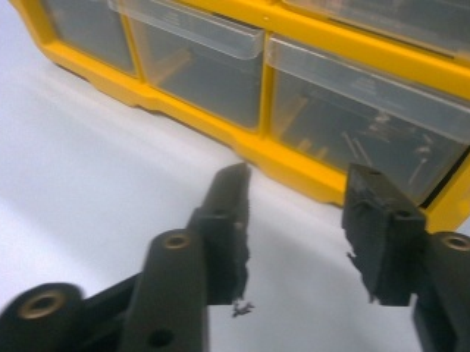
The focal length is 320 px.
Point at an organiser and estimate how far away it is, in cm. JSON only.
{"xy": [357, 116], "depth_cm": 17.8}
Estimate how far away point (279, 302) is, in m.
0.186
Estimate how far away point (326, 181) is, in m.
0.214
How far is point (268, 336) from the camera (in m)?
0.174
